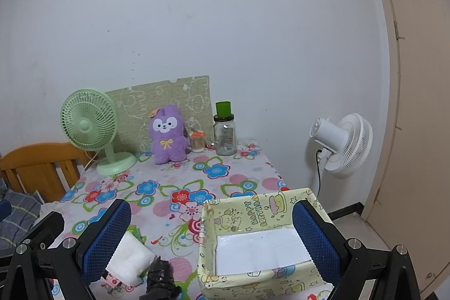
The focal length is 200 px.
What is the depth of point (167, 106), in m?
0.746
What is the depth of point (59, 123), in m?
0.731
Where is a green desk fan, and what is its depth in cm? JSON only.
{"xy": [87, 113], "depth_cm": 51.9}
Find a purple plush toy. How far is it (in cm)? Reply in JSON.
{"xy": [169, 144], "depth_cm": 67.8}
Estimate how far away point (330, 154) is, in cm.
71.9
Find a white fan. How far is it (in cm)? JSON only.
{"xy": [346, 142], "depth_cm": 65.6}
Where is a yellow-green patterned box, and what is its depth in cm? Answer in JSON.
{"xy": [270, 211], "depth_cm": 32.7}
